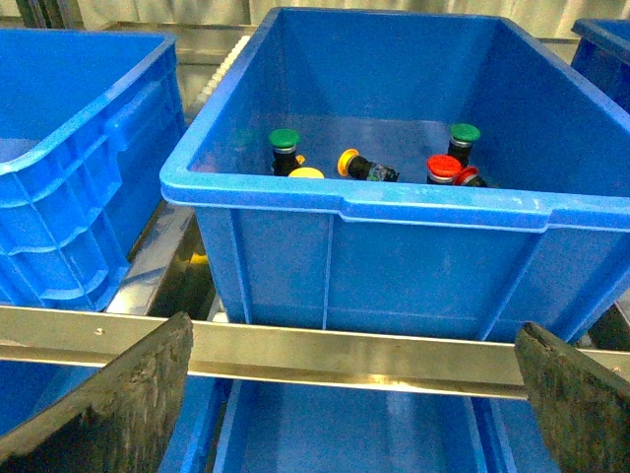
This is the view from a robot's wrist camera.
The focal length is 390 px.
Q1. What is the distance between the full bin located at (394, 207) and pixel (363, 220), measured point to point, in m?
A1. about 0.019 m

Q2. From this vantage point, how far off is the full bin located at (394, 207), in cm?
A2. about 22.7 cm

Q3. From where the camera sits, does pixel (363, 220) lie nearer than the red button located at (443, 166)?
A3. yes

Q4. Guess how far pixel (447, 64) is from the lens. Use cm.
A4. about 62.9 cm

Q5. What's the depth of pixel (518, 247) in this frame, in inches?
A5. about 10.0 in

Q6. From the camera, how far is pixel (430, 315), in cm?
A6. about 31.7 cm

